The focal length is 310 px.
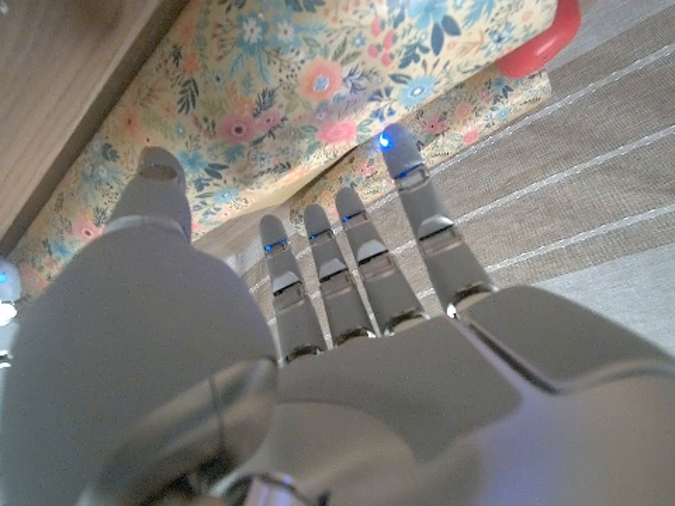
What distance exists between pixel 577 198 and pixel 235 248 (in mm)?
733

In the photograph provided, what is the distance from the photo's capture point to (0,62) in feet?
0.372

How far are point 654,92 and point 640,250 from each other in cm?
23.2

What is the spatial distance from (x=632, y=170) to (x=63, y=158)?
77.3 cm

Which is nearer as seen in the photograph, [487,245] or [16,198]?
[16,198]

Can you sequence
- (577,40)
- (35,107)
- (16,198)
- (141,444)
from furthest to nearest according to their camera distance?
(577,40) → (16,198) → (35,107) → (141,444)

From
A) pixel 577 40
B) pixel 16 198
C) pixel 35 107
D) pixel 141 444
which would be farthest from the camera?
pixel 577 40

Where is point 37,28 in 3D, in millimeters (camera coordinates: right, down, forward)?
(-118, -81, 111)

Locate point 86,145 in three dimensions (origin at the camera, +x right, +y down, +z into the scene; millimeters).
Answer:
(-156, -62, 177)

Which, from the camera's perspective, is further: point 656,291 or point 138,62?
point 656,291

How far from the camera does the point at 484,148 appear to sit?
654mm

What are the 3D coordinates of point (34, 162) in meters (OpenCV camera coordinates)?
(-0.182, -0.050, 0.167)

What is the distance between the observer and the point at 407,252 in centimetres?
74.0

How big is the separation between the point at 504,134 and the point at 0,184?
71.5cm

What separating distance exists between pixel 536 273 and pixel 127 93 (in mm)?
716

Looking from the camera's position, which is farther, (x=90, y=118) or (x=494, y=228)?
(x=494, y=228)

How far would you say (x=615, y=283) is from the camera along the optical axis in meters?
0.625

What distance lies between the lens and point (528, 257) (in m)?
0.663

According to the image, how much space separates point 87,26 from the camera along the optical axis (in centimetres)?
12.1

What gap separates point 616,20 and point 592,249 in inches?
13.20

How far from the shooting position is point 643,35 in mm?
551

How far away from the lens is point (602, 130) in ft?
1.937

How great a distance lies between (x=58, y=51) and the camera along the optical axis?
12.4cm
